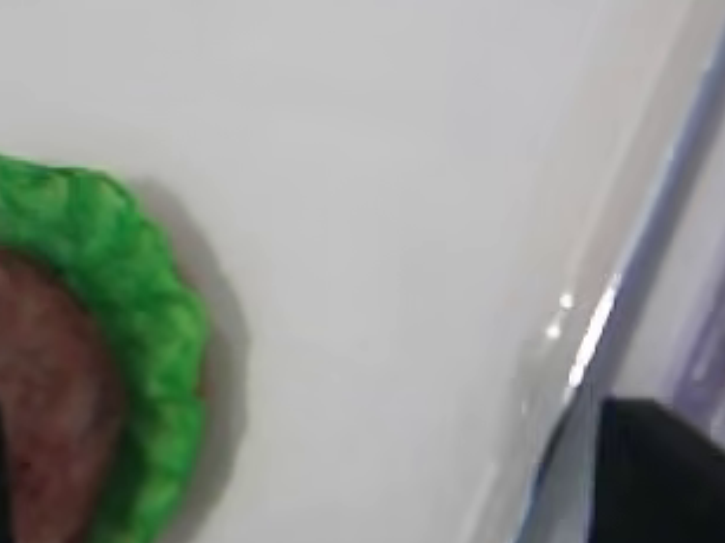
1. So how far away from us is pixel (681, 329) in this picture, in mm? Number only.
288
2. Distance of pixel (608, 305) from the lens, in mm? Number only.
289
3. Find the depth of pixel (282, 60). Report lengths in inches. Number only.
12.1
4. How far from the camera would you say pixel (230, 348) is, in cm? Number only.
30.9
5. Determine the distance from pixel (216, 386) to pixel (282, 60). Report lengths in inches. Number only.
3.5
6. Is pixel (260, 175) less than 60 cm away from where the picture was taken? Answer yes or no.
yes
